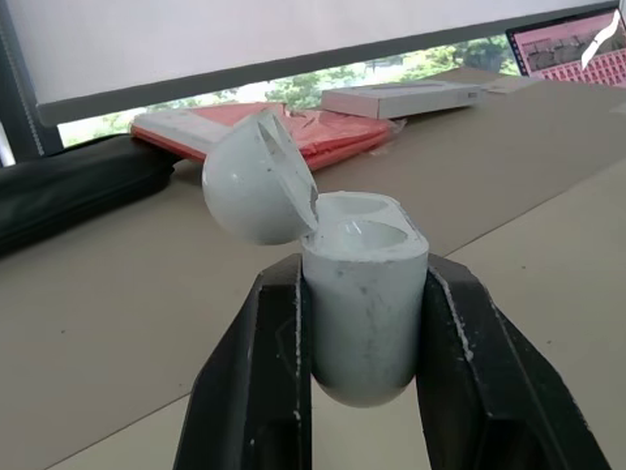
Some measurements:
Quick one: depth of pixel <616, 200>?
14.2 inches
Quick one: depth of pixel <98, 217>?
16.0 inches
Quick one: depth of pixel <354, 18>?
33.1 inches
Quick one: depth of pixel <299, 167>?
3.4 inches
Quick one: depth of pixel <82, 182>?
15.8 inches
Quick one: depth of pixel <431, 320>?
3.0 inches
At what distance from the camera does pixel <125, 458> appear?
7.8 inches
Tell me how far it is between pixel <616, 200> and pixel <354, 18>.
23.7 inches
